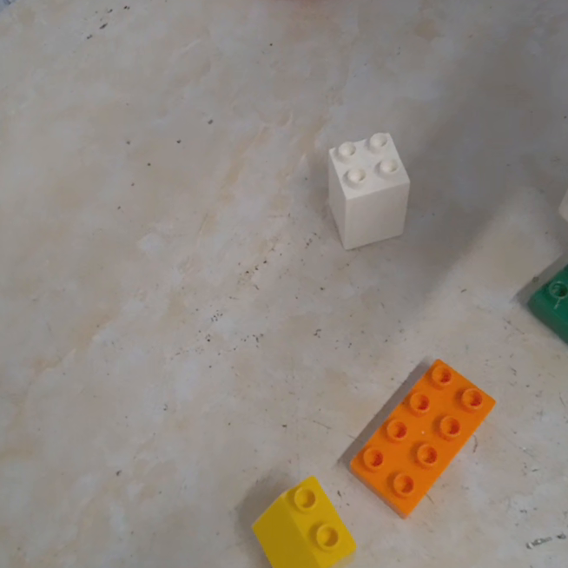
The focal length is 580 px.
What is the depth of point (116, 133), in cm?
35.5
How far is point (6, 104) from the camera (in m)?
0.378
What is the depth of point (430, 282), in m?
0.290
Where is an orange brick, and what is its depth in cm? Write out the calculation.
Position in the image: (410, 450)
Endpoints: (376, 492), (466, 380)
Apparent size = sqrt((466 - 376)**2 + (492 - 380)**2) = 144 px
Physical size ~ 6.2 cm
Distance = focal length * physical size / apparent size = 580 * 6.2 / 144 = 25.0 cm
